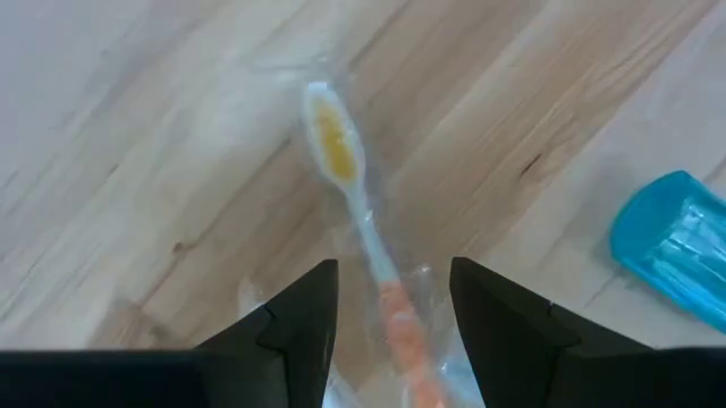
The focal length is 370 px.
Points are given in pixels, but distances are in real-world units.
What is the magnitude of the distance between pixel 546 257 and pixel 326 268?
0.083 metres

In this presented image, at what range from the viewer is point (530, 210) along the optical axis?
0.129m

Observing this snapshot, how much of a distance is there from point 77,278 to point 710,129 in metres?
0.223

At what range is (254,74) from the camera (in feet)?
0.365

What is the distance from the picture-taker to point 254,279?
12.1cm

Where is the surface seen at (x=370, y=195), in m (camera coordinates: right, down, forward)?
(0.002, -0.004, 0.121)

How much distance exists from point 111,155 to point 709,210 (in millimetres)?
187

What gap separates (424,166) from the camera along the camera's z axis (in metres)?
0.122

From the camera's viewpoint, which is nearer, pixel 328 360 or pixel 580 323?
pixel 580 323

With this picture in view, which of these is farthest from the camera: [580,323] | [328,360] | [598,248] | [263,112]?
[598,248]

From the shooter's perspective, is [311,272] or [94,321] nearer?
[311,272]

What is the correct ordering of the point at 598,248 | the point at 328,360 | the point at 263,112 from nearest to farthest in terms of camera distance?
the point at 328,360, the point at 263,112, the point at 598,248

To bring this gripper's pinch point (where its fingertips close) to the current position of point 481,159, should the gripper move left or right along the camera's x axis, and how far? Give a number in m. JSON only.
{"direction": "right", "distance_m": 0.029}

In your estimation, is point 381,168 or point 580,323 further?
point 381,168

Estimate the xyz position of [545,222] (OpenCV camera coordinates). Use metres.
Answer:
(0.064, 0.005, 0.130)

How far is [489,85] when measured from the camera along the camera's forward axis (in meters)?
0.120

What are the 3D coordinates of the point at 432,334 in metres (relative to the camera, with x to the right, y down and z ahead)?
(0.024, 0.046, 0.132)

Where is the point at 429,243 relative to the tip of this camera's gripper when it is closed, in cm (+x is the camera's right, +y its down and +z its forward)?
(1.2, -0.7, 1.7)

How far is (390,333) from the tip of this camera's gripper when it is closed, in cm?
3.3

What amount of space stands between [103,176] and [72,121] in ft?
0.058

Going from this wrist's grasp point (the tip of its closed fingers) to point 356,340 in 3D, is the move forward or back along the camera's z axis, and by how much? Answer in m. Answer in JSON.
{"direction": "forward", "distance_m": 0.019}

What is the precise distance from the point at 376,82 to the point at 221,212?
0.064 m

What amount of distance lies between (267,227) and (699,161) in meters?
0.157

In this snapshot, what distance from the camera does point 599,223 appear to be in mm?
133

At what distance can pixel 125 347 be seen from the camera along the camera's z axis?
120 millimetres

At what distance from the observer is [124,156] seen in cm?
11.1

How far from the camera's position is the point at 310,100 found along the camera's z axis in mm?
114
